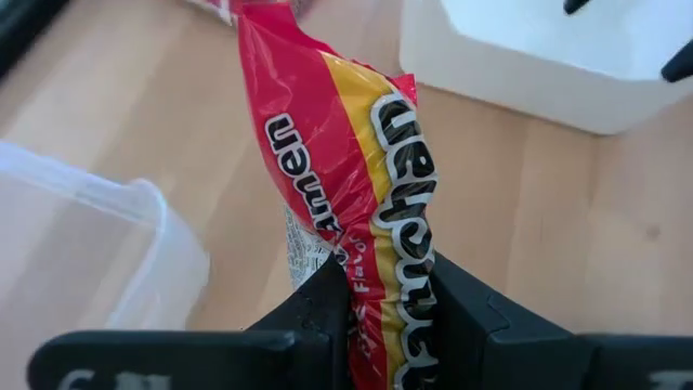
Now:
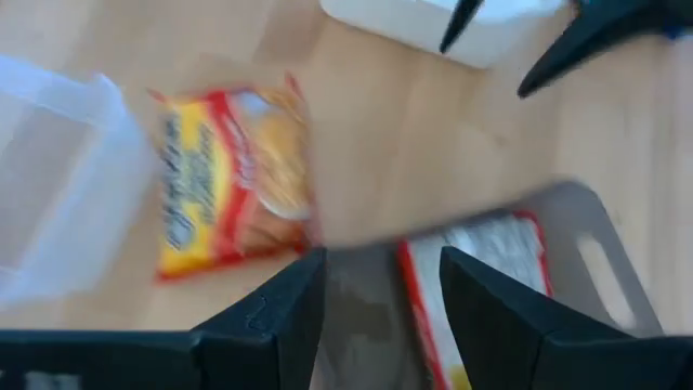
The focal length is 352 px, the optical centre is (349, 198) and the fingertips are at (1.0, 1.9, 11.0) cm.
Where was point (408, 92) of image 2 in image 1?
[519, 165]
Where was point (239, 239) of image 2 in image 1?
out of view
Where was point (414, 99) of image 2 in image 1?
[526, 176]
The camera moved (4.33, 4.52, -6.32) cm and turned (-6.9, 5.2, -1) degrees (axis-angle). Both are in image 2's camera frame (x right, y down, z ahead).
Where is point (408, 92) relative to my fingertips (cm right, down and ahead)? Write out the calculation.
Match in image 1: (519, 165)
Lens distortion: small
Corrected for the turn = (519, 165) rotated by (6.9, -5.2, 1) degrees = (485, 126)
Shift in x = 485 - 408 = 77 px
Pixels from centre = 485 - 349 = 136 px
Depth = (focal length * move right - pixels from centre * move ahead) / shift = (352 * 4.33 - 136 * (-6.32)) / 77 = (1524.16 - (-859.52)) / 77 = 2383.68 / 77 = 31.0 cm
Right of the camera = (x - centre x) * depth / focal length = (408 - 349) * 31.0 / 352 = 5.2 cm
Down from the camera = (y - centre y) * depth / focal length = (92 - 198) * 31.0 / 352 = -9.3 cm
Offset = (right, down, depth) - fingertips = (5.2, -9.3, 31.0) - (1.0, 1.9, 11.0) = (4.2, -11.2, 20.0) cm
Between the fingers? no
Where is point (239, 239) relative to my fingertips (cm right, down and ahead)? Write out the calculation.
Match in image 1: out of view, so can't triangulate
Depth ~ 22.8 cm
Right of the camera = (x - centre x) * depth / focal length = (239 - 349) * 22.8 / 352 = -7.1 cm
Down from the camera = (y - centre y) * depth / focal length = (239 - 198) * 22.8 / 352 = 2.7 cm
Offset = (right, down, depth) - fingertips = (-7.1, 2.7, 22.8) - (1.0, 1.9, 11.0) = (-8.1, 0.8, 11.8) cm
Between the fingers? no
